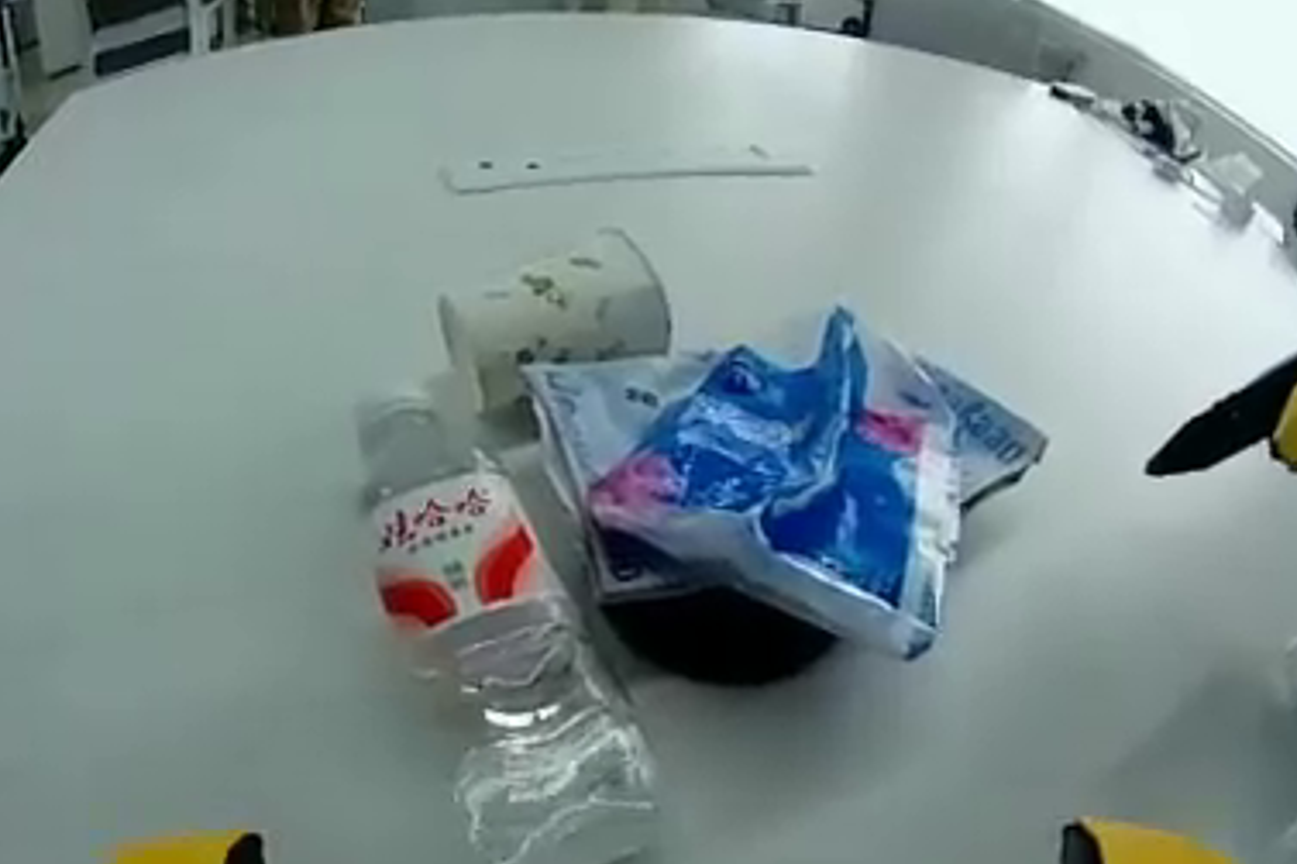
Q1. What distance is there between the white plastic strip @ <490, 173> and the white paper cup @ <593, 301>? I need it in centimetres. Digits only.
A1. 26.0

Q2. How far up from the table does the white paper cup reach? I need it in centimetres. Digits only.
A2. 6.4

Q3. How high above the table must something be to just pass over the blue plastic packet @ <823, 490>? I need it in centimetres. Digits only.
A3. 8.4

